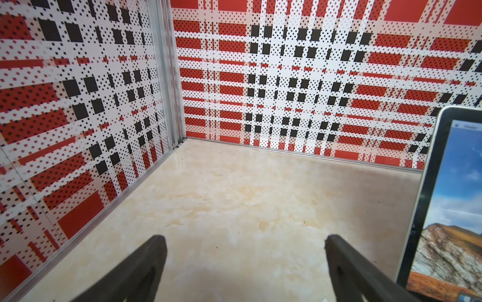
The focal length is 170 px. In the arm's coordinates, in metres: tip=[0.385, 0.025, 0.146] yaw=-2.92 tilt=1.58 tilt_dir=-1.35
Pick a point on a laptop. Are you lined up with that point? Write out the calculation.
Laptop: pixel (440, 262)
Going straight down, the gripper lands: below the image
Gap right in the image ≈ 0.216 m
Gap up in the image ≈ 0.047 m
Image right, in the arm's axes = (cos(yaw), sin(yaw)) = (cos(-2.92), sin(-2.92)) = (-0.976, -0.220)
Image up, in the arm's axes = (-sin(yaw), cos(yaw)) = (0.220, -0.976)
Move = gap right × image right + gap up × image up = 0.216 × (-0.976, -0.220) + 0.047 × (0.220, -0.976) = (-0.200, -0.093) m
Target = tip + move = (0.385, 0.025) + (-0.200, -0.093) = (0.185, -0.068) m
Distance to move = √((-0.200)² + (-0.093)²) = 0.221 m
Lined up (within 0.02 m)? 0.221 ≥ 0.02, so no
